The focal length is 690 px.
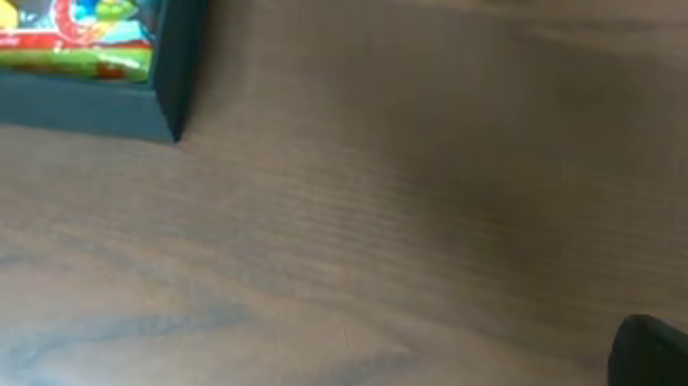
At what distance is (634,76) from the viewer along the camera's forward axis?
1.241 ft

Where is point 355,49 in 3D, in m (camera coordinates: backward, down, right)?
(-0.362, -0.077, 0.006)

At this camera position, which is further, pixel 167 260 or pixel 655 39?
pixel 655 39

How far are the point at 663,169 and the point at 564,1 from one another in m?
0.103

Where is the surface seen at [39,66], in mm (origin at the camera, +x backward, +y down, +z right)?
(-307, -60, -145)

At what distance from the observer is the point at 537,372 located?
34.0 cm

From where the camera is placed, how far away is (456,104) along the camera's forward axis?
0.362 metres

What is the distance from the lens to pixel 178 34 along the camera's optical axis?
302mm

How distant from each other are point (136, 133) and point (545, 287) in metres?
0.212

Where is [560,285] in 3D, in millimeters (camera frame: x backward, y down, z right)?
(-350, 44, 103)

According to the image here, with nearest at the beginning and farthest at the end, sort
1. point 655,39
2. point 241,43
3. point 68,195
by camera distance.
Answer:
point 68,195
point 241,43
point 655,39

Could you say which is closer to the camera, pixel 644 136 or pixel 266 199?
pixel 266 199

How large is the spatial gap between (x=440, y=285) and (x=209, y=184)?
0.122 m

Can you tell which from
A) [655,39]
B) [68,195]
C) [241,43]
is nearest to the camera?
[68,195]

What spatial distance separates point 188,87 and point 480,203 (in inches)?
6.19

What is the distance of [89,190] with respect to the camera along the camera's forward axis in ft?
1.079

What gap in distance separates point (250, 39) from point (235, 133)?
53 millimetres

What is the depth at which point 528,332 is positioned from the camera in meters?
0.344

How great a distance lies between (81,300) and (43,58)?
116 mm

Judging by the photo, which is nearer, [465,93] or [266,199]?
[266,199]

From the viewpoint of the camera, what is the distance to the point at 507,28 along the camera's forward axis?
0.375 m

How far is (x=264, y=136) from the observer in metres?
0.346

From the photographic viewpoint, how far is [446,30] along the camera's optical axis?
37.0 centimetres
